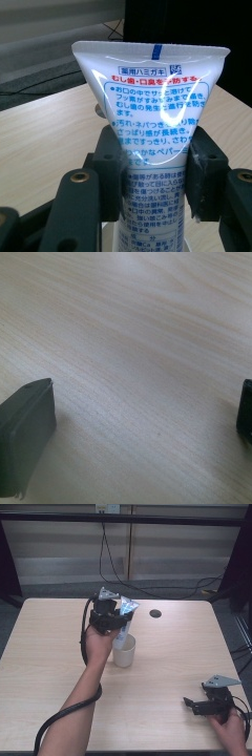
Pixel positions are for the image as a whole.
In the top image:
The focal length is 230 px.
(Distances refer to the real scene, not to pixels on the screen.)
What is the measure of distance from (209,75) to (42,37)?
2.022 metres

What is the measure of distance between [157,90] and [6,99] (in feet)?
4.813

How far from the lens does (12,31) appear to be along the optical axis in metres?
1.336

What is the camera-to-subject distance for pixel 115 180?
3.00 inches

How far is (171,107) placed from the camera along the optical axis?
8.5cm

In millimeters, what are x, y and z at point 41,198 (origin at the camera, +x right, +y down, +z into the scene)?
(-103, 89, 277)

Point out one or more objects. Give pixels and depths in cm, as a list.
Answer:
- tube (153, 121): 8.5 cm

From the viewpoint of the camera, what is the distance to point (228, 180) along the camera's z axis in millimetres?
70

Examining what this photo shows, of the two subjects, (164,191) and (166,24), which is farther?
(166,24)

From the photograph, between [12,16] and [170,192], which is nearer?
[170,192]

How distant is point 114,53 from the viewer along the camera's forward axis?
8.5 cm

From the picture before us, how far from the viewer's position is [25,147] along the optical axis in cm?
32.6

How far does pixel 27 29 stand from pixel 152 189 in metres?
1.562

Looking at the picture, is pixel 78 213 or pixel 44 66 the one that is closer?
pixel 78 213

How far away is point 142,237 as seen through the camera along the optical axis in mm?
87

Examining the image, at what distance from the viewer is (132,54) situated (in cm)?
8.4

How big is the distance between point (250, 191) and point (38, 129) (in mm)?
333

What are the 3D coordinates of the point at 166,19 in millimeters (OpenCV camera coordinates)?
(217, -573, 1218)
